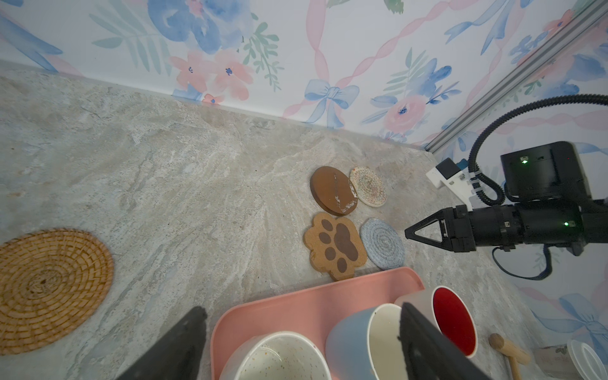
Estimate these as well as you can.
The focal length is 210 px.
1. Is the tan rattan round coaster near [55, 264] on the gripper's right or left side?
Confirmed: left.
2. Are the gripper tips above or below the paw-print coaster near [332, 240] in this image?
In the image, the gripper tips are below the paw-print coaster near [332, 240].
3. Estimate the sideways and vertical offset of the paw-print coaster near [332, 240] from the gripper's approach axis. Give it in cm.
It's 5.7 cm right and 14.6 cm down in the gripper's frame.
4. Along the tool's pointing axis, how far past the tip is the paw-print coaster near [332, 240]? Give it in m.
Close to 0.231 m.
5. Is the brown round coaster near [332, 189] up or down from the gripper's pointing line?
The gripper should go down.
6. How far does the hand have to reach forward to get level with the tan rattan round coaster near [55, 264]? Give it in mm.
Looks like 99 mm.
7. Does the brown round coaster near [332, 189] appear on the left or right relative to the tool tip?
For the brown round coaster near [332, 189], it's right.
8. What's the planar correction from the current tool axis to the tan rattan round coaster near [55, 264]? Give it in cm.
It's 24.7 cm left and 6.9 cm down.
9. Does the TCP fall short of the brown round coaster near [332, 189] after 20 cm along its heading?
Yep
